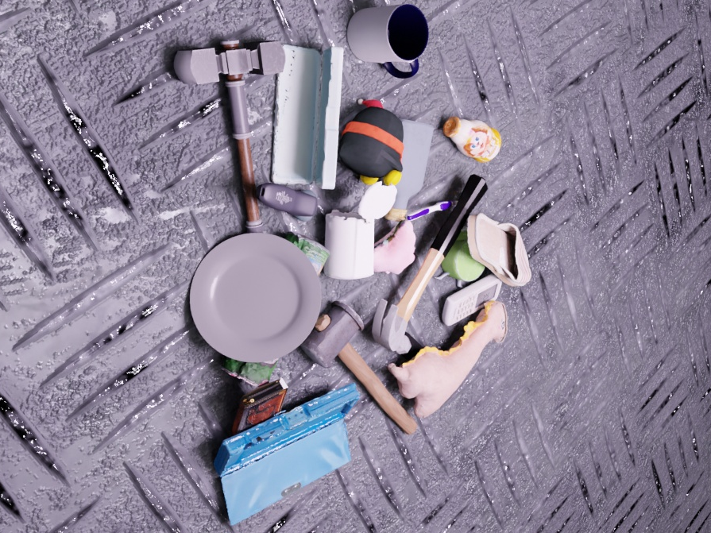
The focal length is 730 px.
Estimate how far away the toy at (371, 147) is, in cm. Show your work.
Edges: (371, 99), (371, 184)
Physical span ≈ 12.8 cm
Span in the image = 184 - 99 = 85 px
Depth = focal length · physical span / span in the image = 730 · 12.8 / 85 = 109.9 cm
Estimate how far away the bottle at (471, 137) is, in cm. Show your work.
Edges: (444, 123), (499, 151)
Physical span ≈ 10.6 cm
Span in the image = √((499 - 444)² + (151 - 123)²) = 62 px
Depth = focal length · physical span / span in the image = 730 · 10.6 / 62 = 124.8 cm
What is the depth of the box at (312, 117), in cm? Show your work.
Edges: (310, 48), (302, 185)
Physical span ≈ 19.5 cm
Span in the image = √((310 - 302)² + (185 - 48)²) = 137 px
Depth = focal length · physical span / span in the image = 730 · 19.5 / 137 = 103.9 cm
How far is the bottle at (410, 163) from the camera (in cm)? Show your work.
Edges: (415, 121), (400, 219)
Physical span ≈ 16.0 cm
Span in the image = √((415 - 400)² + (219 - 121)²) = 99 px
Depth = focal length · physical span / span in the image = 730 · 16.0 / 99 = 118.0 cm
